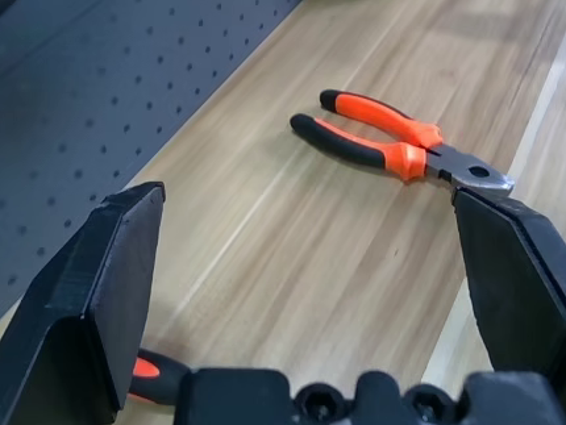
How far back from the lens is the spot at pixel <32, 148>?
11.6 in.
How far is the spot at pixel <406, 120> from where the picture was taken?
13.9 in.
What's the distance from my viewpoint to the spot at pixel <349, 245>?
12.5 in.
Do you think the spot at pixel <11, 259> or the spot at pixel <28, 415> is closer to the camera?
The spot at pixel <28, 415>.
Can you tell if the spot at pixel <399, 34> is more than 7 in away from the camera? Write 1 for yes and 0 for no.
1
what's the real distance the spot at pixel <11, 259> to the spot at pixel <399, 34>
13.8 in.
Estimate how far from the lens the spot at pixel <452, 338> is.
10.8 in.
